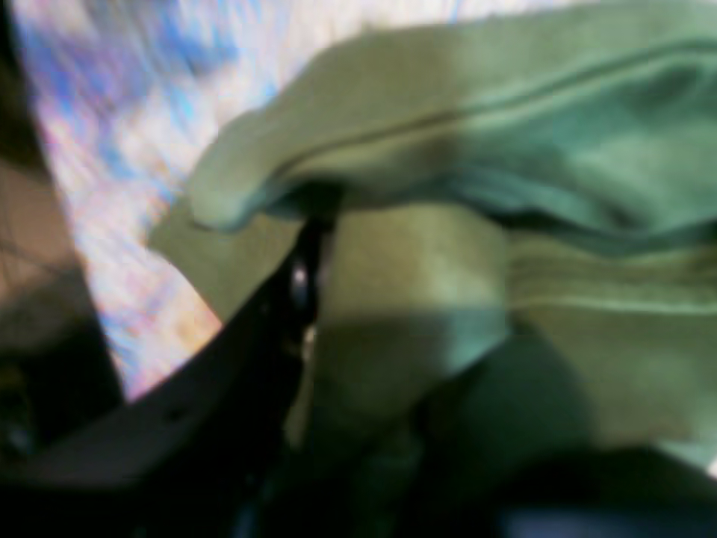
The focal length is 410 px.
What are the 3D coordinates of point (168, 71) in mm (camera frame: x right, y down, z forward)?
(-115, -120, 247)

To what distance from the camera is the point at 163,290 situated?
22.1 cm

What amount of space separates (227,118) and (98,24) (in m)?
0.13

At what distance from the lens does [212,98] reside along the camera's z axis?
0.24 metres

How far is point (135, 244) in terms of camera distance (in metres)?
0.23

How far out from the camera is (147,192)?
0.23 meters

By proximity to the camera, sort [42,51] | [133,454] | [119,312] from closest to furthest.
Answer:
[133,454], [119,312], [42,51]

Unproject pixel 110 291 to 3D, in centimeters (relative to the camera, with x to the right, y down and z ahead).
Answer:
(-13.7, 1.2, 22.7)

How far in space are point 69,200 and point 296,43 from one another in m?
0.16

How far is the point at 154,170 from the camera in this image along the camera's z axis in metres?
0.24

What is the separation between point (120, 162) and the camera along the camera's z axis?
9.61 inches

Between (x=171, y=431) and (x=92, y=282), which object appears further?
(x=92, y=282)

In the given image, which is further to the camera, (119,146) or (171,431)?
(119,146)

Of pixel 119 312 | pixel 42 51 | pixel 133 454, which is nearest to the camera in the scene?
pixel 133 454

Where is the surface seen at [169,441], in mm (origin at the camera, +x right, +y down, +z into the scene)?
(-24, 22, 52)

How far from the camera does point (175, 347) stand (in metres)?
0.21

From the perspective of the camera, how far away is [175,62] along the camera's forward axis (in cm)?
24.7

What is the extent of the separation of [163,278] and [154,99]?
0.11 metres

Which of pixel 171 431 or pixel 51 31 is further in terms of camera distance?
pixel 51 31

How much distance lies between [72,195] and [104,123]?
0.159 feet

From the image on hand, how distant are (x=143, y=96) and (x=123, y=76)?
0.90 inches

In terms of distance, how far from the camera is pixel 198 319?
213 millimetres
